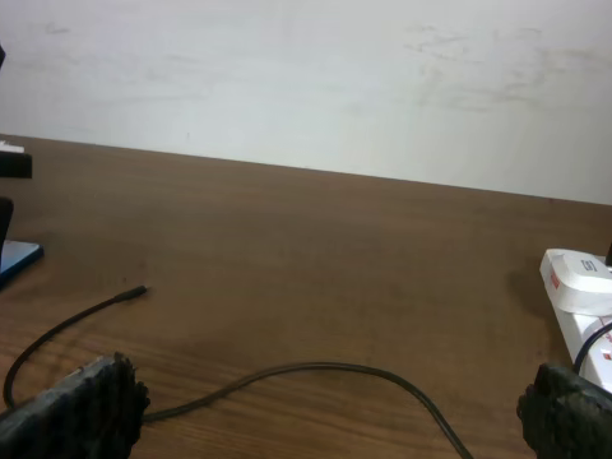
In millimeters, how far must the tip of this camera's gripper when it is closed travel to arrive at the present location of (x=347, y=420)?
199

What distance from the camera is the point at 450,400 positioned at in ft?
0.924

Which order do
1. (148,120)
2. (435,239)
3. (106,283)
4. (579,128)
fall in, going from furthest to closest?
(148,120) → (579,128) → (435,239) → (106,283)

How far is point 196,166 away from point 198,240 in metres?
0.219

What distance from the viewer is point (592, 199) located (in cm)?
54.6

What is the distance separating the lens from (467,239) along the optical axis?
18.42 inches

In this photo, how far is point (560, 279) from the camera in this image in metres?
0.320

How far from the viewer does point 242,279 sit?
0.403m

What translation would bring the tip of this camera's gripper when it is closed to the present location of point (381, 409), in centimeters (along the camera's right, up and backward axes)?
(4.5, -8.8, -18.2)

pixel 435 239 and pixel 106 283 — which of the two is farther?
pixel 435 239

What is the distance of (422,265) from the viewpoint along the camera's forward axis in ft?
1.385

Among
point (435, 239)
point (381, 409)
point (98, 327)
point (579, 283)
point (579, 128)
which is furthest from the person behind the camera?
point (579, 128)

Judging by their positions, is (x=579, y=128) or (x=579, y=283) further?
(x=579, y=128)

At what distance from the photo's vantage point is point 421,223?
49.7cm

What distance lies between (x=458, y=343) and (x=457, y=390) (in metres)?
0.048

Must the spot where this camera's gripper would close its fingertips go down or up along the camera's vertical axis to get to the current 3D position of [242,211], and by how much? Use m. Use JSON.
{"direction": "up", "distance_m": 0.058}

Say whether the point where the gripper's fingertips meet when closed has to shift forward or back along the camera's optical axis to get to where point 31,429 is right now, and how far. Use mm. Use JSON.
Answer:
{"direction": "back", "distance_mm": 27}

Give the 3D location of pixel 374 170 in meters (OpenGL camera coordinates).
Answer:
(0.102, 0.088, -0.609)

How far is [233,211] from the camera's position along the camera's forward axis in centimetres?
52.4

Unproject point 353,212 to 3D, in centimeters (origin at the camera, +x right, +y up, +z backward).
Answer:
(6.1, 2.2, -52.2)

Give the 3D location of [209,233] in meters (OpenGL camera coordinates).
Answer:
(-0.108, -0.005, -0.477)

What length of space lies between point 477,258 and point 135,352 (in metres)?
0.339

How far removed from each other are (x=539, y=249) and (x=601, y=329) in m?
0.170

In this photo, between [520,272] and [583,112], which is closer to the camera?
[520,272]

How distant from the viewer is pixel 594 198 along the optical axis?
1.786 ft

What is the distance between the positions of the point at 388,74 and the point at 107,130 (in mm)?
461

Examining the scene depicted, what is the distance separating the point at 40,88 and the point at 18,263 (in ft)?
1.345
